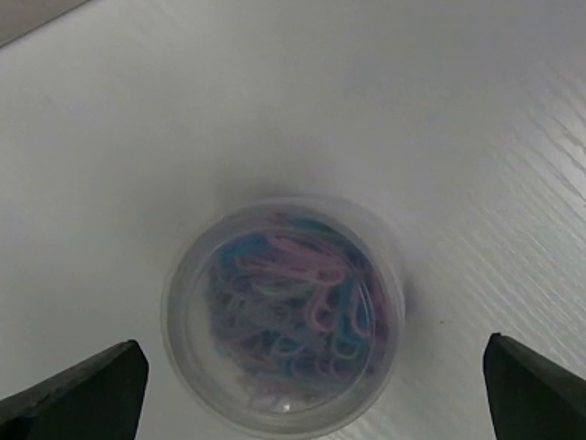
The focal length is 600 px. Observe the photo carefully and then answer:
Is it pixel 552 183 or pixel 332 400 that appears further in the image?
pixel 552 183

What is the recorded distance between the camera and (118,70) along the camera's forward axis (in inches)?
7.94

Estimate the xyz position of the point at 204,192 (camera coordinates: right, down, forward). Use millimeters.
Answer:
(-29, -9, 197)

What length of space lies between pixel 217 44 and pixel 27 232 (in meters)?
0.092

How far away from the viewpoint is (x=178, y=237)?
20.0 cm

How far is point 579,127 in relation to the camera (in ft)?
0.564

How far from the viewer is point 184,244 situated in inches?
7.84

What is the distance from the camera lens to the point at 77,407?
0.109 m

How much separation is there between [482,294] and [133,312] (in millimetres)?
116

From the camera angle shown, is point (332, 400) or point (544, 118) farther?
point (544, 118)

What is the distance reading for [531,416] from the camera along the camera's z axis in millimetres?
107

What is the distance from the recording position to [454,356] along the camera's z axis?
0.598ft

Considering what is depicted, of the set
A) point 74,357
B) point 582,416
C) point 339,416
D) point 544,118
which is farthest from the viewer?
point 74,357

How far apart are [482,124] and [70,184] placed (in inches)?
5.36

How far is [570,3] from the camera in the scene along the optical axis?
0.563ft

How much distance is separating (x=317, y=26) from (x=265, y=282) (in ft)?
0.275

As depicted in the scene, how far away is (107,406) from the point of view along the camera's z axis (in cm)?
12.3

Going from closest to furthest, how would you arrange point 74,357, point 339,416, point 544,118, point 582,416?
point 582,416 → point 339,416 → point 544,118 → point 74,357

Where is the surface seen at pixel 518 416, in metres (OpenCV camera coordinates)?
(0.046, 0.040, 0.115)

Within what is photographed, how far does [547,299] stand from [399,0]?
100mm

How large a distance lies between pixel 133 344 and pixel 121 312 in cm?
6.7

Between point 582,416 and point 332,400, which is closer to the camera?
point 582,416

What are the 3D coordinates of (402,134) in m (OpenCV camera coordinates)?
(0.034, -0.026, 0.183)
